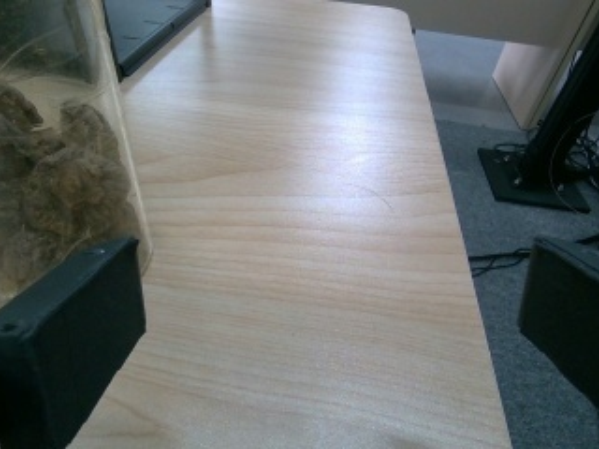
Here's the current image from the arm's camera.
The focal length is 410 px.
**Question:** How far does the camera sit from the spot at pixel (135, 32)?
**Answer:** 313 mm.

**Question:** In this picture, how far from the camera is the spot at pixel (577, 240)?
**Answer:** The camera is 1220 mm from the spot at pixel (577, 240).

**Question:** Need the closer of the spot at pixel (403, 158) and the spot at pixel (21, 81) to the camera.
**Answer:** Going with the spot at pixel (21, 81).

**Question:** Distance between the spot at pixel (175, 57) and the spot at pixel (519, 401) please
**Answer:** My estimate is 908 mm.

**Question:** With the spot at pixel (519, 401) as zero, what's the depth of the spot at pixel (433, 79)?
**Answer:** The spot at pixel (433, 79) sits 1209 mm further back.

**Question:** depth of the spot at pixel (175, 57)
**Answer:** Roughly 309 mm from the viewpoint.

